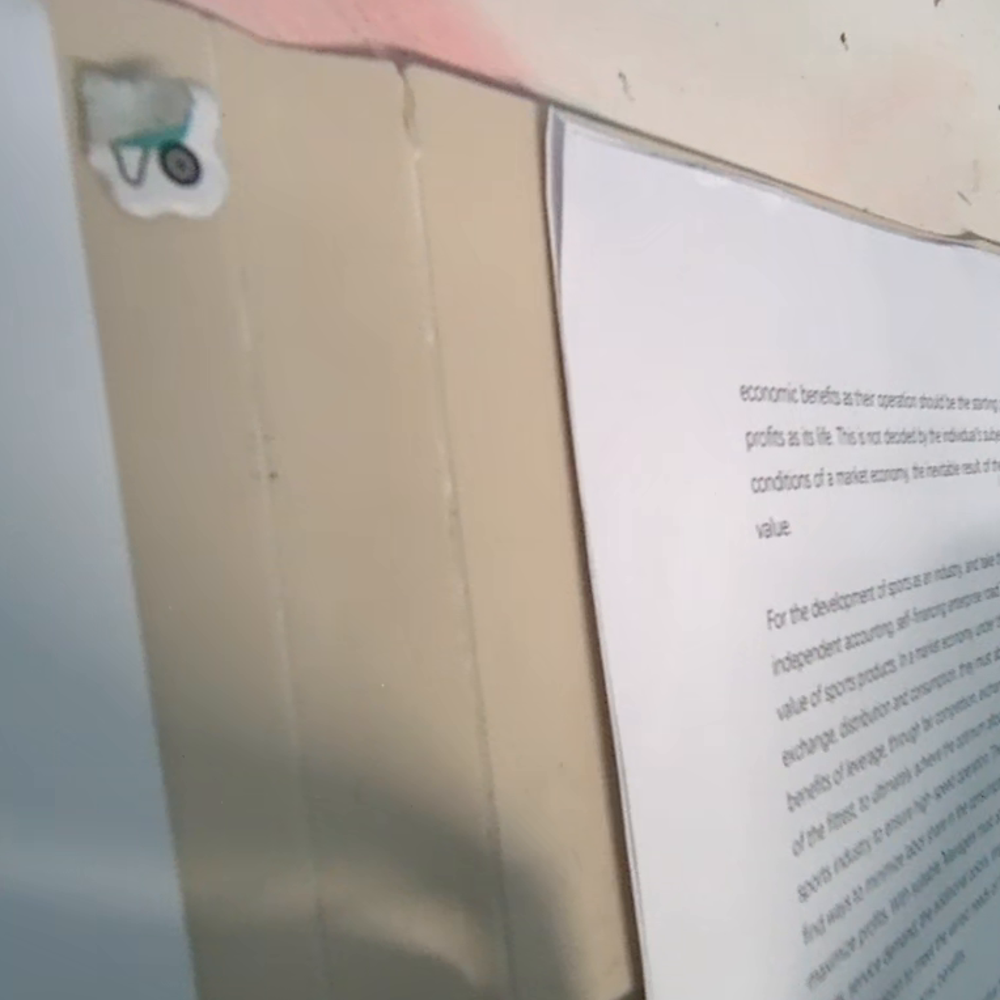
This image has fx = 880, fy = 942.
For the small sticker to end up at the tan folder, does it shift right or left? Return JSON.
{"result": "right"}

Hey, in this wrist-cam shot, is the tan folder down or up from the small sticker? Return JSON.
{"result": "down"}

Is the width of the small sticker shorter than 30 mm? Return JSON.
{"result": true}

